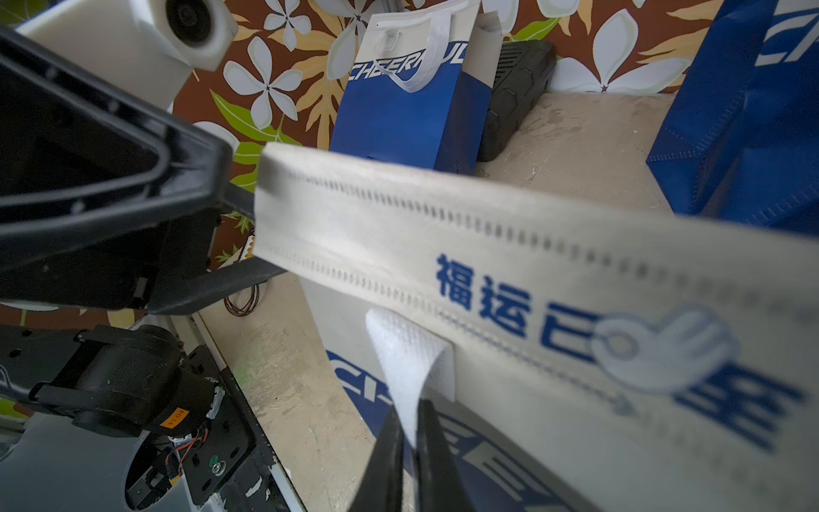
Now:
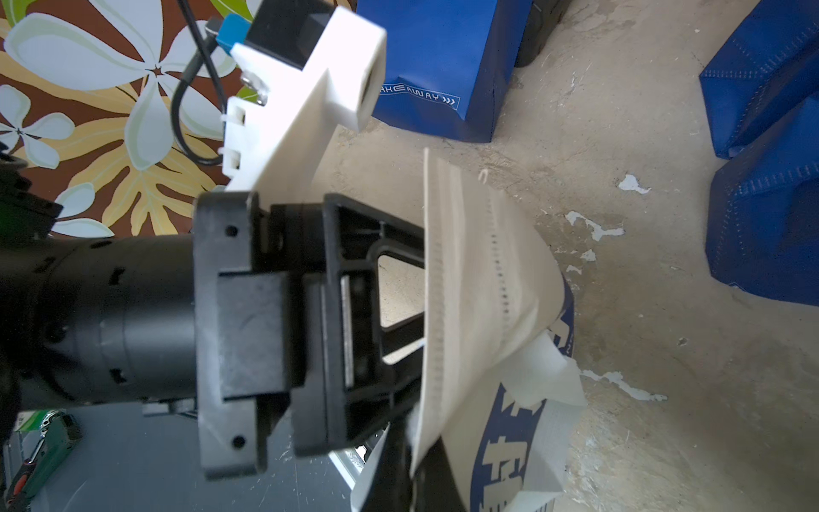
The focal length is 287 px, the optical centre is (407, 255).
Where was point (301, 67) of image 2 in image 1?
moved
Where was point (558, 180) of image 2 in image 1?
hidden
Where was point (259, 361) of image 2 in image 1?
moved
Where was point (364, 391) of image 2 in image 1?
moved
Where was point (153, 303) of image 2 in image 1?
moved
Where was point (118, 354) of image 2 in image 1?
moved
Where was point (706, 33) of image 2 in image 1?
[643, 132]
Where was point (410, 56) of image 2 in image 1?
[378, 140]
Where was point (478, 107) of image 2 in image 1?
hidden
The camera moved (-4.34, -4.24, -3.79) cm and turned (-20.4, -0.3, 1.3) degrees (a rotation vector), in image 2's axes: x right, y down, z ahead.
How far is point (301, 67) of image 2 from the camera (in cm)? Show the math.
In image 1: it moved, so can't triangulate
Estimated depth ~ 11.7 cm
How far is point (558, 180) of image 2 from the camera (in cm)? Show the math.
In image 1: hidden, so can't triangulate
Estimated depth ~ 37.2 cm
